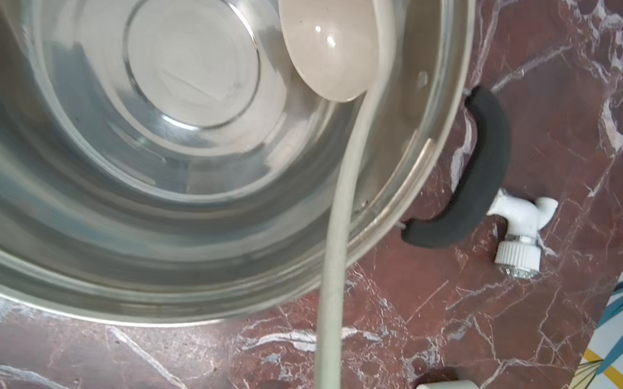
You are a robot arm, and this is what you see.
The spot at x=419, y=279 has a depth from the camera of 12.4 in.
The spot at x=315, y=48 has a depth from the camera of 8.8 in.
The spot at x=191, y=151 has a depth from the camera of 9.8 in.
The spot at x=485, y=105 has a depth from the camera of 6.9 in.
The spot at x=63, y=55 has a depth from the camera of 8.8 in.
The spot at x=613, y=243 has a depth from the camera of 15.6 in.
